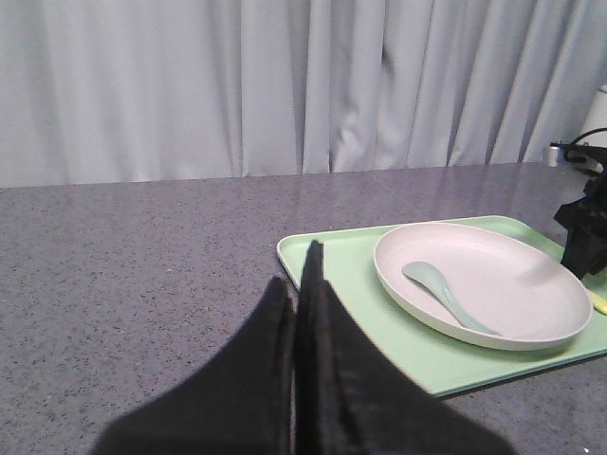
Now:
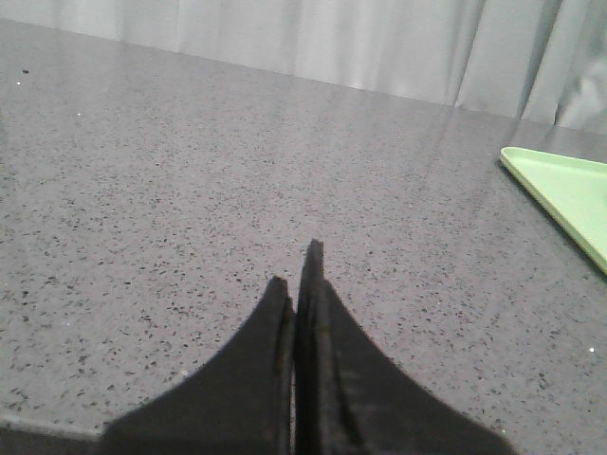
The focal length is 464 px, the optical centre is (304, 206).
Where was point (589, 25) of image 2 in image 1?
[335, 86]
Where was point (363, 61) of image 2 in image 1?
[142, 155]
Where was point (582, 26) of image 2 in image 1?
[329, 89]
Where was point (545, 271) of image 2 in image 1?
hidden
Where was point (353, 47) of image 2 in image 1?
[127, 145]
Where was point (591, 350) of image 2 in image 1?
out of view
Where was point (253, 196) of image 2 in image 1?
[22, 433]
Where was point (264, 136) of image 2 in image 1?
[33, 314]
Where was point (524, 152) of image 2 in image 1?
[298, 237]
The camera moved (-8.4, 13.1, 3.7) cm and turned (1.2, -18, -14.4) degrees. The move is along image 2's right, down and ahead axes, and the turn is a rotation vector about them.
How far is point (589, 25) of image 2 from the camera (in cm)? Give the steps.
In image 1: (335, 86)
Lens distortion: small
Corrected for the turn = (335, 86) rotated by (-1.2, 18, 14.4) degrees = (519, 118)
Shift in y = 118 - 25 = 93 px
Pixels from centre = 118 - 206 = -88 px
Depth = (focal length * move down - pixels from centre * move ahead) / shift = (464 * 13.1 - (-88) * 3.7) / 93 = (6078.4 - (-325.6)) / 93 = 6404 / 93 = 68.9 cm
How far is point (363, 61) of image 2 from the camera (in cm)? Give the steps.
In image 1: (142, 155)
Lens distortion: small
Corrected for the turn = (142, 155) rotated by (-1.2, 18, 14.4) degrees = (308, 148)
Shift in y = 148 - 61 = 87 px
Pixels from centre = 148 - 206 = -58 px
Depth = (focal length * move down - pixels from centre * move ahead) / shift = (464 * 13.1 - (-58) * 3.7) / 87 = (6078.4 - (-214.6)) / 87 = 6293 / 87 = 72.3 cm
